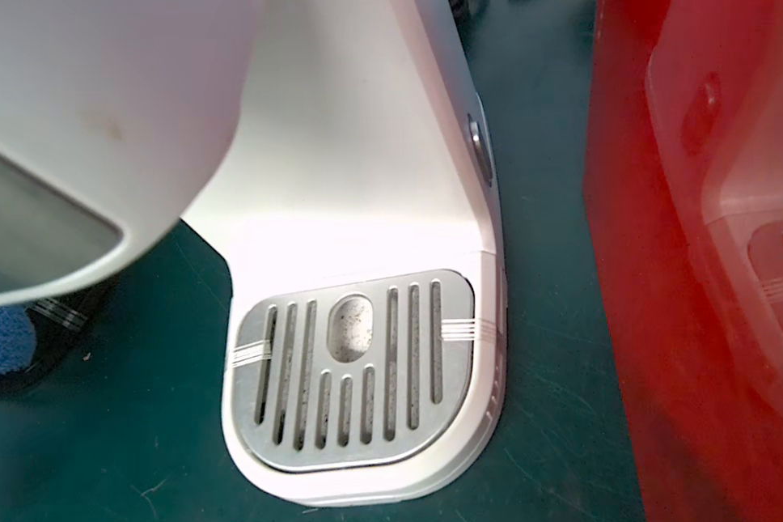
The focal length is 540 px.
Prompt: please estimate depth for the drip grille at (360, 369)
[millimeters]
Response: Approx. 217 mm.

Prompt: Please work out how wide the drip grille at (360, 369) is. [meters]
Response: Approx. 0.072 m.

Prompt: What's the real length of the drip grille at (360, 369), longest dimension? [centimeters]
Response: Approx. 10.5 cm.

